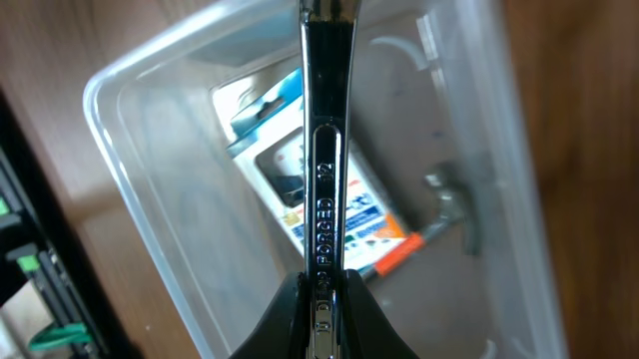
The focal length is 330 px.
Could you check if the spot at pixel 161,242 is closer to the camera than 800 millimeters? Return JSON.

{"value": true}

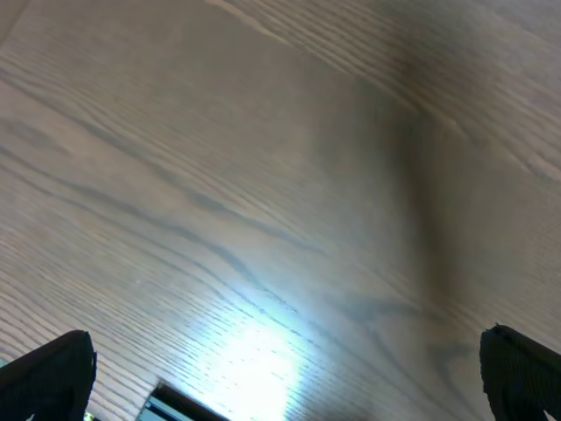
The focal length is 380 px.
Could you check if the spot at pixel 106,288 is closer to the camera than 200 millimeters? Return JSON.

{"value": false}

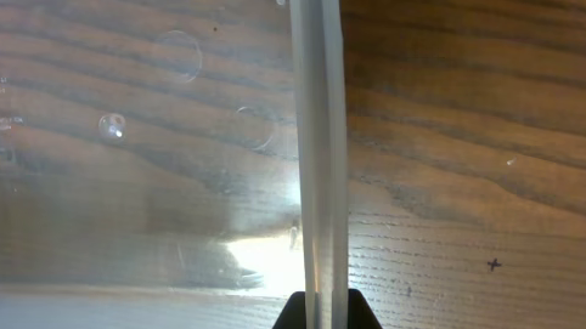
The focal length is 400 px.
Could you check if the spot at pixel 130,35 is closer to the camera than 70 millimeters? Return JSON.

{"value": false}

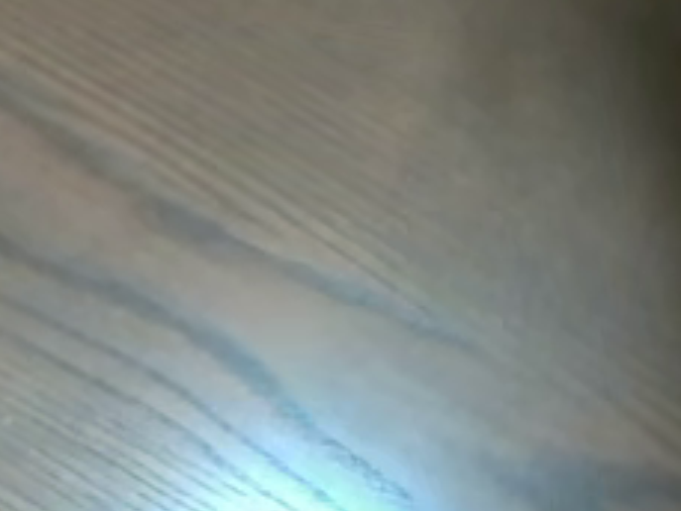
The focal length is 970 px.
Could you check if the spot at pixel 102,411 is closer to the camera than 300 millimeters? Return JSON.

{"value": false}

